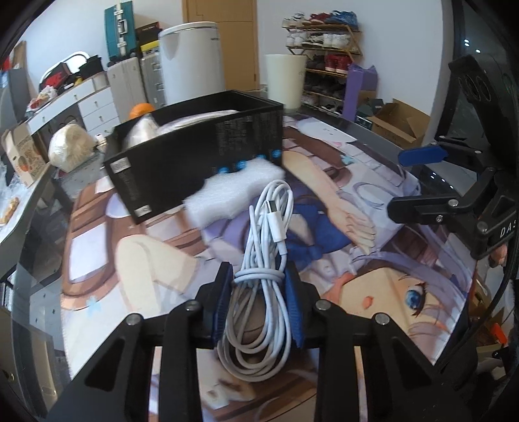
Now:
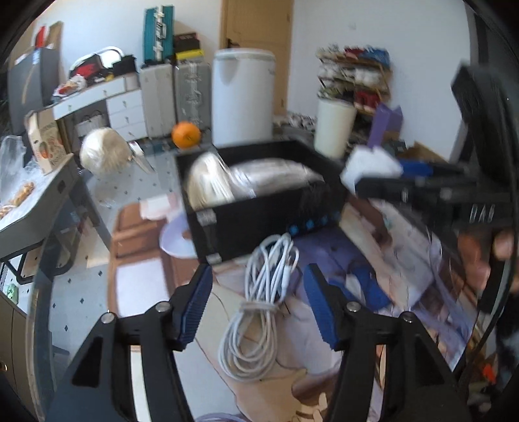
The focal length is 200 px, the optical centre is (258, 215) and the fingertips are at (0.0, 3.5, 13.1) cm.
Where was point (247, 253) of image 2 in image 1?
[179, 203]
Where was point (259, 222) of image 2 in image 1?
[181, 167]
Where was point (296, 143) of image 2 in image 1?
[231, 92]
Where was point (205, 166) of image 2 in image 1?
[137, 128]
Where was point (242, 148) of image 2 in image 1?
[173, 106]
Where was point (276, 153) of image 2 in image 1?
[210, 107]
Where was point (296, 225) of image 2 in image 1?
[226, 167]
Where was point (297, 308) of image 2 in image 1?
[222, 251]
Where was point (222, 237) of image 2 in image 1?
[142, 185]
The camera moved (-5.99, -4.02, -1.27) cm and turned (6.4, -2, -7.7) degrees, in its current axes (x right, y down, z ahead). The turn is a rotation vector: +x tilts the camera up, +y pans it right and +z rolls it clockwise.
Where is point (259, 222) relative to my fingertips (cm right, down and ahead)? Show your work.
Same point in image 1: (181, 167)
Lens distortion: too large to triangulate
Estimated depth ~ 17.3 cm
Right of the camera = (x - centre x) * depth / focal length = (259 - 258) * 17.3 / 200 = 0.1 cm
Down from the camera = (y - centre y) * depth / focal length = (222 - 215) * 17.3 / 200 = 0.6 cm
Offset = (right, down, depth) - fingertips = (0.1, 0.6, 17.3) - (0.0, 3.5, 13.1) = (0.1, -2.9, 4.2) cm
Is that point where the fingertips would close? no
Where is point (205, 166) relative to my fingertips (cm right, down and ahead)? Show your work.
Same point in image 1: (137, 128)
Lens distortion: too large to triangulate
Estimated depth ~ 21.1 cm
Right of the camera ~ -5.9 cm
Down from the camera ~ -5.5 cm
Offset = (right, down, depth) - fingertips = (-5.9, -5.5, 21.1) - (0.0, 3.5, 13.1) = (-5.9, -9.0, 8.0) cm
Is that point where the fingertips would close? no
